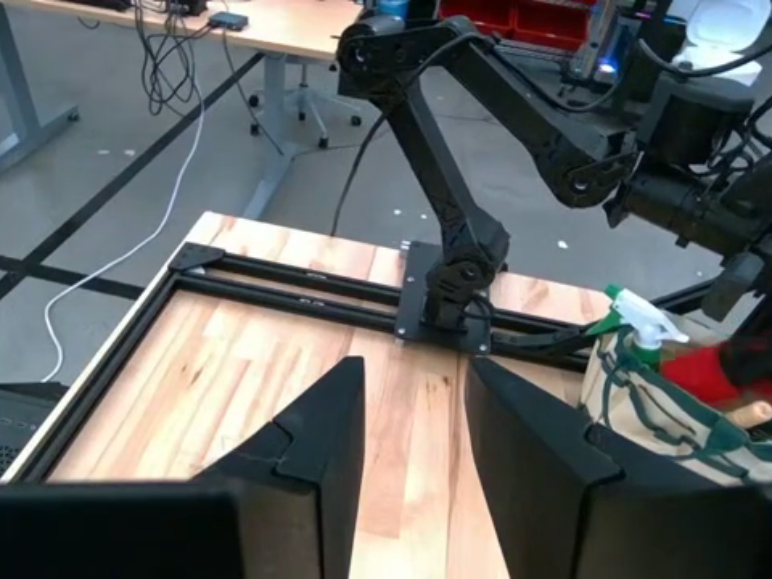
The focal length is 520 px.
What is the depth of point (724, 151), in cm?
44.1
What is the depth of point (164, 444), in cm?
53.7
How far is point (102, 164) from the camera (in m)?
2.46
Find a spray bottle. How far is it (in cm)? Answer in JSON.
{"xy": [632, 312], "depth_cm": 54.5}
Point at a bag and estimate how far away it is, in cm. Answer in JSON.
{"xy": [632, 401], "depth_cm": 54.1}
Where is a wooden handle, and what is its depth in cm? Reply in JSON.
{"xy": [750, 415], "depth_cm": 45.4}
